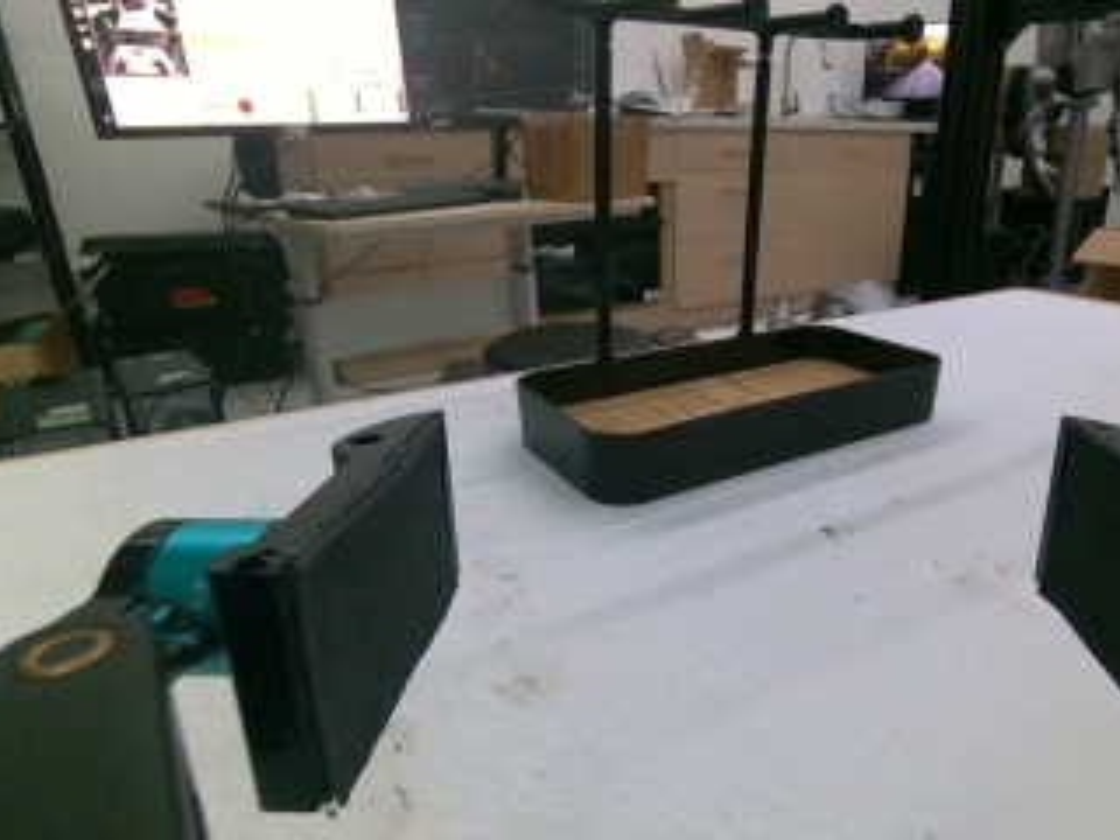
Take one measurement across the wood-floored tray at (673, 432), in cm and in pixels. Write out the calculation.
Physical size: about 20.0 cm
Edge pixels: (525, 447), (936, 378)
Size in pixels = sqrt((936 - 525)^2 + (447 - 378)^2) = 417 px
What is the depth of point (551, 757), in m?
0.178
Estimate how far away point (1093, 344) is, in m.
0.524
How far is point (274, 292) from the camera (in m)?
2.404
